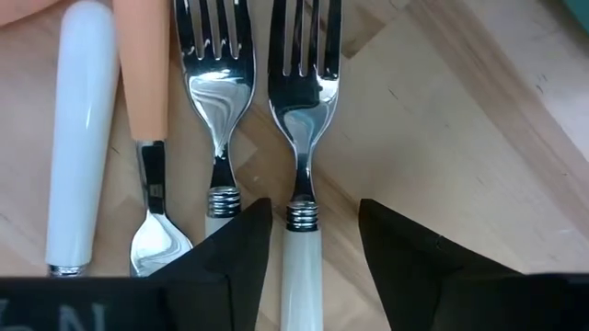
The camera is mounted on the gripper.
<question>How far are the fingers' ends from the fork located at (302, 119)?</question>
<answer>35mm</answer>
